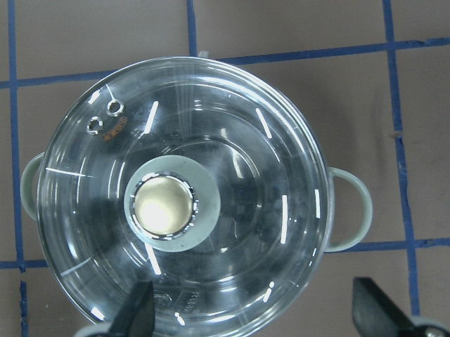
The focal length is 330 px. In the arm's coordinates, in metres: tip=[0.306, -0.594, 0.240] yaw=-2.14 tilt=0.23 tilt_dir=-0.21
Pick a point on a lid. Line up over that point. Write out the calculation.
Lid: pixel (183, 182)
Going straight down, the gripper lands at: (253, 242)
Offset right in the image ≈ -0.042 m
Offset up in the image ≈ 0.055 m
Image right, in the arm's axes = (cos(yaw), sin(yaw)) = (cos(-2.14), sin(-2.14)) = (-0.539, -0.842)
Image up, in the arm's axes = (-sin(yaw), cos(yaw)) = (0.842, -0.539)
Move = offset right * image right + offset up * image up = -0.042 * (-0.539, -0.842) + 0.055 * (0.842, -0.539) = (0.069, 0.006) m
New position = tip + move = (0.306, -0.594) + (0.069, 0.006) = (0.375, -0.588) m
Length of the move = sqrt(0.069^2 + 0.006^2) = 0.069 m
Lined up before the move (within 0.02 m)? 0.069 >= 0.02, so no
